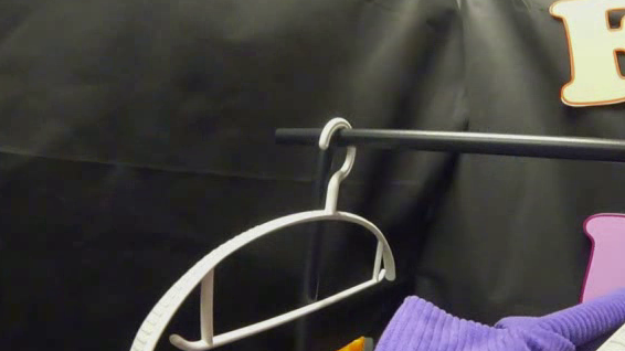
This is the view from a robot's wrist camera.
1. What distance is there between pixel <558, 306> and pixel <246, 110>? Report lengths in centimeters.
64.3
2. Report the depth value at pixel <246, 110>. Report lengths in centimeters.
44.2
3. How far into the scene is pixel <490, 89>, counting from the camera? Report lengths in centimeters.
71.5
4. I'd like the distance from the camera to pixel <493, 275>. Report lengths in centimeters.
60.9
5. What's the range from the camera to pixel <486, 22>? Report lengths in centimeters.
76.2
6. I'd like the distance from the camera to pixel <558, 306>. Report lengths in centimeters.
48.9
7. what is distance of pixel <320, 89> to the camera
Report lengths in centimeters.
52.1
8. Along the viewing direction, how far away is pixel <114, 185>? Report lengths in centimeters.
33.7
